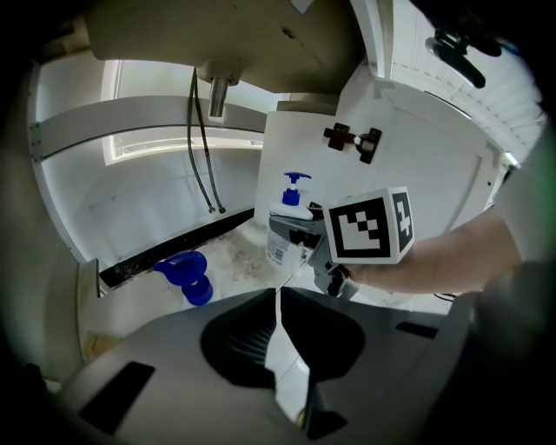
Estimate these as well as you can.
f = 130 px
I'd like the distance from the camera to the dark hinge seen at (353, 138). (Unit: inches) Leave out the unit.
7.5
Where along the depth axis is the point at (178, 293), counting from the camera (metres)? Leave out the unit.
0.217
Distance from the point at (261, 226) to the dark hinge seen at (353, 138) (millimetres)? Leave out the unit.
356
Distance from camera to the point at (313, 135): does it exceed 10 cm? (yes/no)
yes
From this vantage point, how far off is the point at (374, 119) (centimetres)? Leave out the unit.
16.0
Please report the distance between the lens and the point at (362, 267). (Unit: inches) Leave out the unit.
5.1
